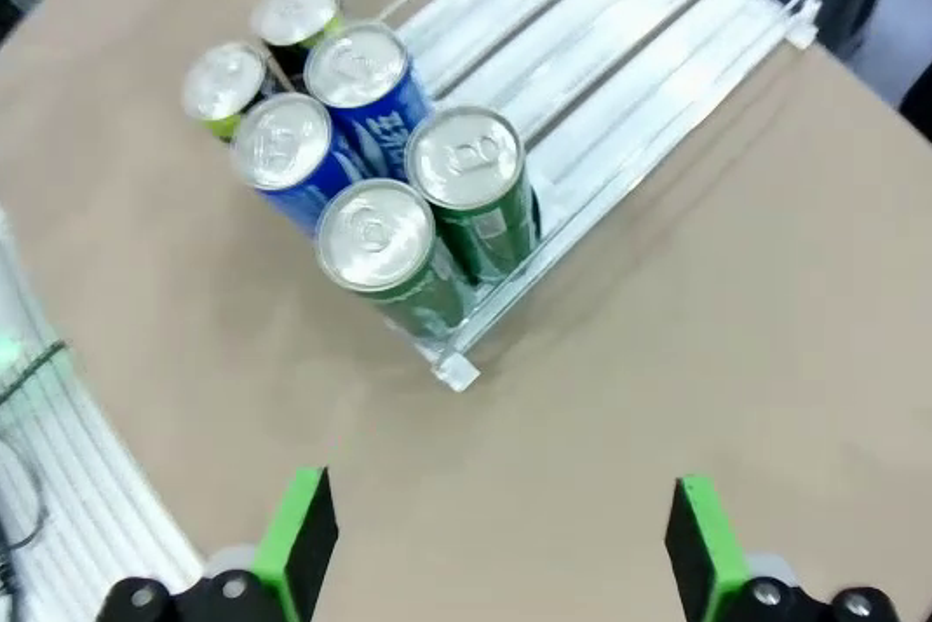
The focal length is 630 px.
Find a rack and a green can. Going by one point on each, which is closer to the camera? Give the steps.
Rack: pixel (601, 30), depth ≈ 42.3 cm
Green can: pixel (466, 155), depth ≈ 26.8 cm
Compare the depths: 26.8 < 42.3
Closer to the camera: green can
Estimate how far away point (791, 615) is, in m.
0.09
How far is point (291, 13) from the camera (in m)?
0.32
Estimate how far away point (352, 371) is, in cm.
40.2
